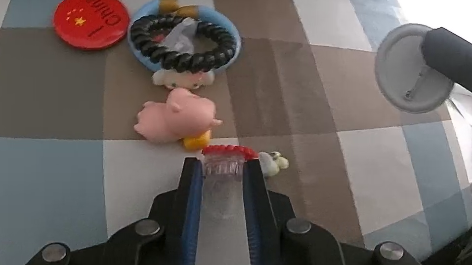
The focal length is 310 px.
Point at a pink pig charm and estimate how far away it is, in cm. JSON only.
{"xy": [186, 113], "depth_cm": 12.1}
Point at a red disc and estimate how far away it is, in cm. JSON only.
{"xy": [90, 19], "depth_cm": 14.5}
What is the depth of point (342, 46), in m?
0.20
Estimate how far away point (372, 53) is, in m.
0.21
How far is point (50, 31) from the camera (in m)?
0.14
